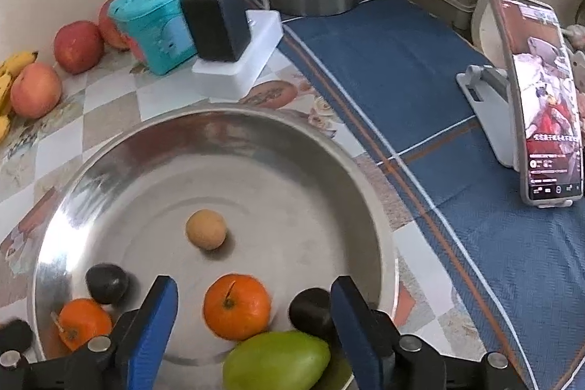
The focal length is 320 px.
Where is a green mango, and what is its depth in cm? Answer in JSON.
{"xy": [277, 368], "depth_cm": 13.1}
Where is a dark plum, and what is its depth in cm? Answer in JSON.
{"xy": [311, 311], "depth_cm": 15.4}
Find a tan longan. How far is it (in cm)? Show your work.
Pixel: (205, 229)
Endpoints: (191, 215), (222, 245)
Span in the image = √((222 - 191)² + (245 - 215)²) = 43 px
Real span ≈ 2.7 cm
Depth = focal length · real span / span in the image = 320 · 2.7 / 43 = 20.1 cm
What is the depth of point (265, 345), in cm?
14.1
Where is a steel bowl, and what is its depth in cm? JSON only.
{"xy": [171, 136], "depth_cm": 23.2}
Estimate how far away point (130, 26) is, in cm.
25.5
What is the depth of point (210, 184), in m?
0.229
